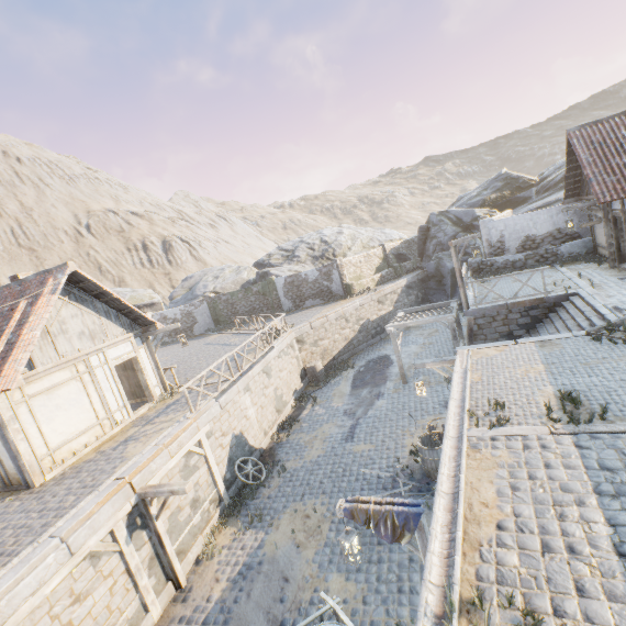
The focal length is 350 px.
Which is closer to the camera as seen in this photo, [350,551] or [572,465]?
[572,465]

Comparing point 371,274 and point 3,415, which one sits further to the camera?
point 371,274

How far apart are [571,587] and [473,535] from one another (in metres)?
1.11

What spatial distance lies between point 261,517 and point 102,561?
14.7ft

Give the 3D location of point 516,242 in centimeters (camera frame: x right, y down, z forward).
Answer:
(1155, -400, 1966)

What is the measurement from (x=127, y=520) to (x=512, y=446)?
8.80 metres

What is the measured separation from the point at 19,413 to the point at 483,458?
39.6 feet

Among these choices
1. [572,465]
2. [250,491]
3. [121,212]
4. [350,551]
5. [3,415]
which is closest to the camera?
[572,465]

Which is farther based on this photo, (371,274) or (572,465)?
(371,274)

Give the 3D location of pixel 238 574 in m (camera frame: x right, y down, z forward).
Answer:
(-1.93, 6.85, 9.19)

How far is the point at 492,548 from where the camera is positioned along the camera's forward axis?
432cm

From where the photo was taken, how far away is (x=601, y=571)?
3703 millimetres

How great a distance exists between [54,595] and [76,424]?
577 cm

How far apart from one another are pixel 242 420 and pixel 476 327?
10576 millimetres

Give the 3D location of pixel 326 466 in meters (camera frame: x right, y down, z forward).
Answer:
(0.51, 5.55, 12.66)

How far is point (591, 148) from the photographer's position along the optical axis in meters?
13.6

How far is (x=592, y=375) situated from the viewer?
7.42 meters

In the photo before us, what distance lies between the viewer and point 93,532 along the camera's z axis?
7.70m

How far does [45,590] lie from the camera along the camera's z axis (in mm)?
6635

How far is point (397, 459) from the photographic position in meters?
11.8

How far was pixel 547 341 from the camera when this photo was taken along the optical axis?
9705 mm

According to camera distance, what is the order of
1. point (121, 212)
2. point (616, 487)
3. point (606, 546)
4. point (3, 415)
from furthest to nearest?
point (121, 212)
point (3, 415)
point (616, 487)
point (606, 546)

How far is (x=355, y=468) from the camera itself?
39.5 feet
